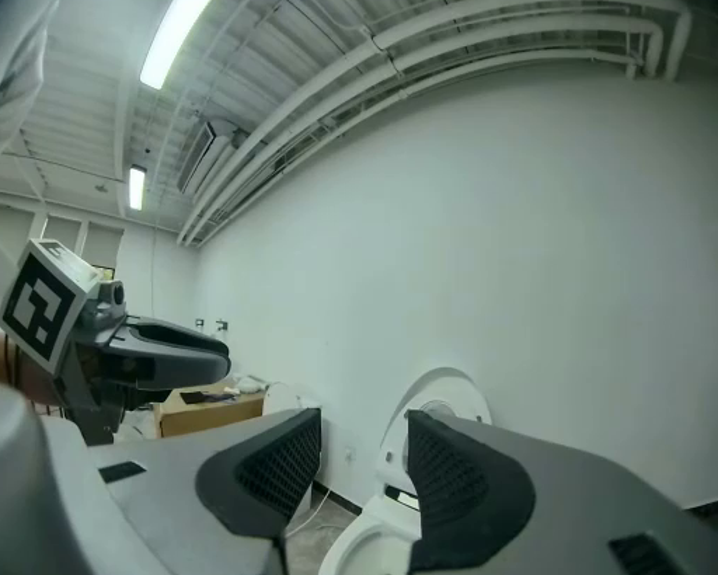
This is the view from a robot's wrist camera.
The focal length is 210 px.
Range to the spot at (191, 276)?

3.754m.

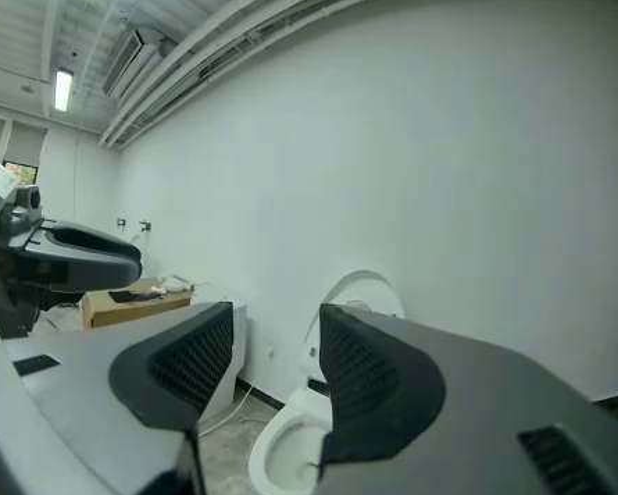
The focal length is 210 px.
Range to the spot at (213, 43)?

1.030m.

